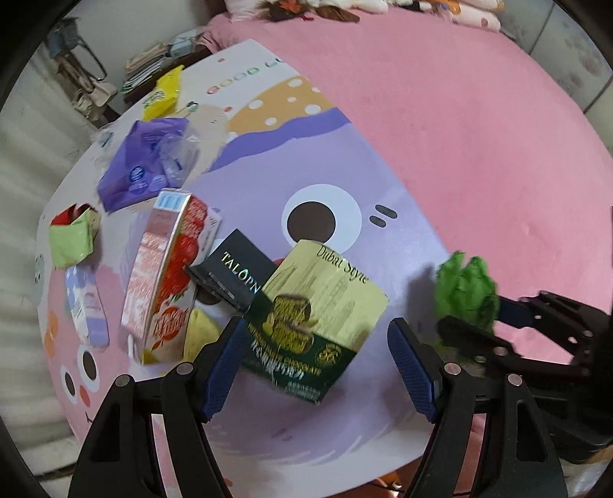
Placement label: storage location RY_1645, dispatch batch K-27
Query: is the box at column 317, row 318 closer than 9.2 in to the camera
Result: yes
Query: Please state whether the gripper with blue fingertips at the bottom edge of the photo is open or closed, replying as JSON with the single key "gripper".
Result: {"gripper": "open"}
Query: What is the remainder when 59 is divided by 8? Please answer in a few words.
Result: The remainder is three.
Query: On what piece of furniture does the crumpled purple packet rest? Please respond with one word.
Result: Table
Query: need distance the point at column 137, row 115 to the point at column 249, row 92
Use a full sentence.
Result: The point at column 137, row 115 and the point at column 249, row 92 sit about 9.2 in from each other.
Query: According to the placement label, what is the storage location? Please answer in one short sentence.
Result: The storage location is RY_1645.
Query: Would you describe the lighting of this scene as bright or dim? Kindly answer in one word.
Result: Bright
